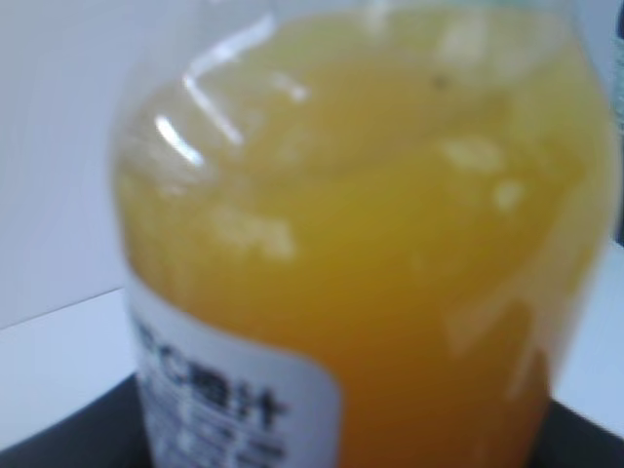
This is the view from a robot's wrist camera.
Operator: Need depth of the spot at pixel (x=562, y=433) from the camera. I need it in inches. Use a full sentence.
Robot: The camera sees the spot at pixel (x=562, y=433) at a depth of 2.7 inches.
Operator: Is distance camera to the spot at pixel (x=568, y=359) smaller than 24 inches? Write 1 for yes and 0 for no.
Robot: 1
Operator: Which of the spot at pixel (x=117, y=417) or the spot at pixel (x=590, y=360) is the shorter distance from the camera? Use a full sentence.
Robot: Between the spot at pixel (x=117, y=417) and the spot at pixel (x=590, y=360), the lens is nearest to the spot at pixel (x=117, y=417).
Operator: How far away does the spot at pixel (x=1, y=383) sit from the point where this was shot? I need it in inches. Use a full sentence.
Robot: From the lens, the spot at pixel (x=1, y=383) is about 11.9 inches away.
